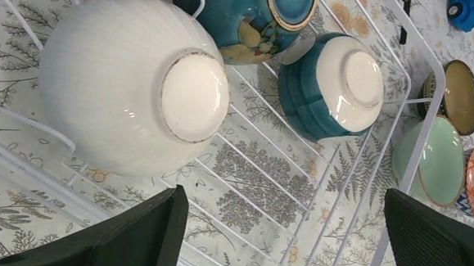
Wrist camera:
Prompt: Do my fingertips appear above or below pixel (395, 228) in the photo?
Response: above

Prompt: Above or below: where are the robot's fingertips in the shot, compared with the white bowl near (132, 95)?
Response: below

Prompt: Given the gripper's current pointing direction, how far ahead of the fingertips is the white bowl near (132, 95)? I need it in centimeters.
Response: 6 cm

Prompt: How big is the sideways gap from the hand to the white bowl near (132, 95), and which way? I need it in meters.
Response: 0.08 m left

